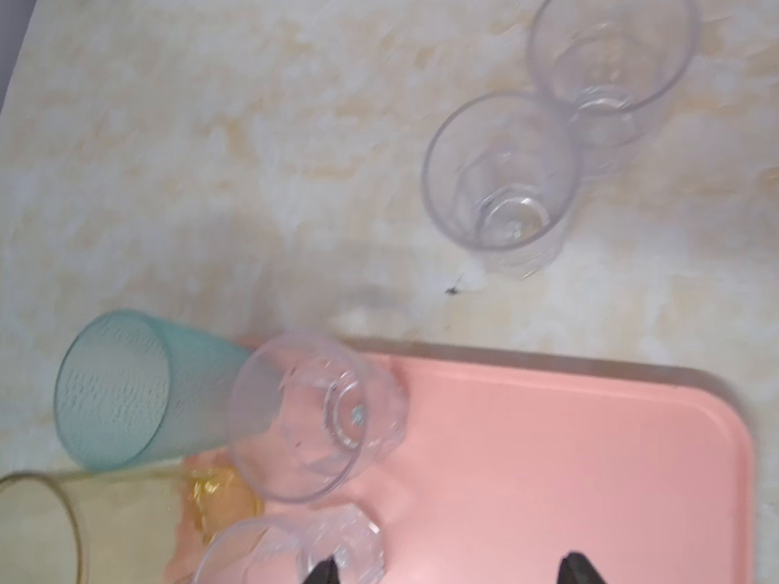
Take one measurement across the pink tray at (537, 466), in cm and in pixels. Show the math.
Physical size ≈ 21.6 cm
Opposite edges: (386, 551), (751, 558)
Size in pixels = √((751 − 386)² + (558 − 551)²) = 365 px
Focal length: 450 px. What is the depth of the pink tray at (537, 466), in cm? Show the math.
Depth = focal length × physical size / size in pixels = 450 × 21.6 / 365 = 26.6 cm
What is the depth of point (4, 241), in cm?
45.1
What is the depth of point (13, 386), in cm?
41.7
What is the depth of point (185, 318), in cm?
38.1
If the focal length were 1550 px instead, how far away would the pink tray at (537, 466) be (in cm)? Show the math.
Depth = focal length × physical size / size in pixels = 1550 × 21.6 / 365 = 91.7 cm
